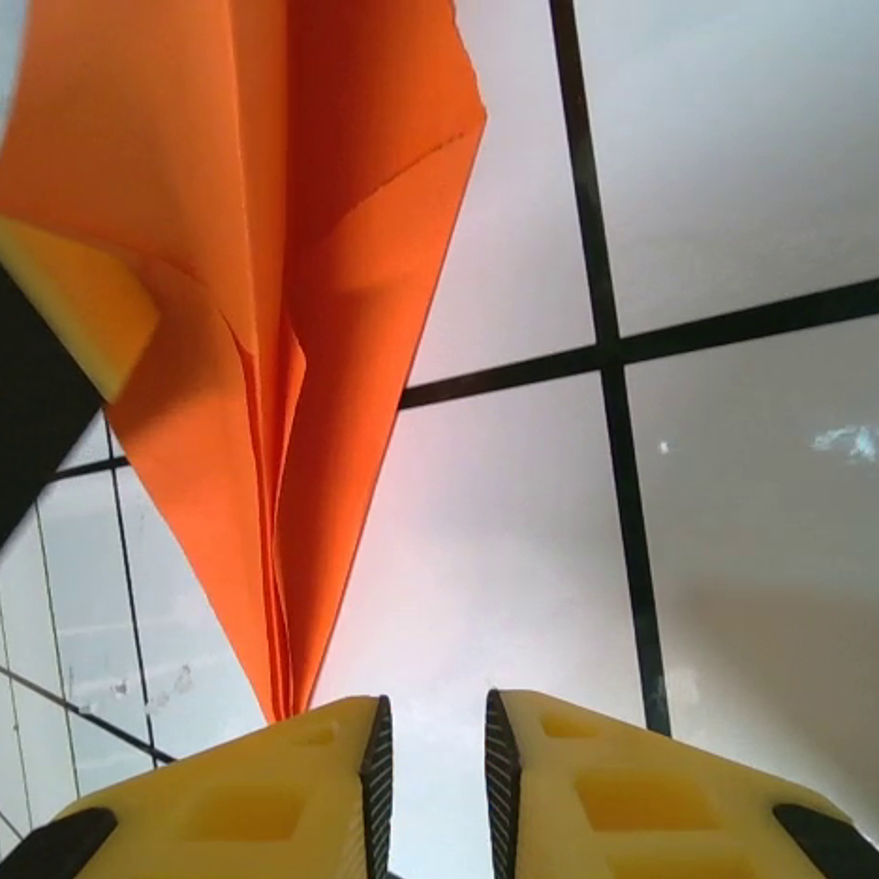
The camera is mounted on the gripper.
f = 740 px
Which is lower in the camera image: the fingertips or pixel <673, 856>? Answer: pixel <673, 856>
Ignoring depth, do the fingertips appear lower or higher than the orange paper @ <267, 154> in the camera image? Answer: lower
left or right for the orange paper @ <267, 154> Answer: left
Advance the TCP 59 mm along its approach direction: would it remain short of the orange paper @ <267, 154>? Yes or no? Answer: yes
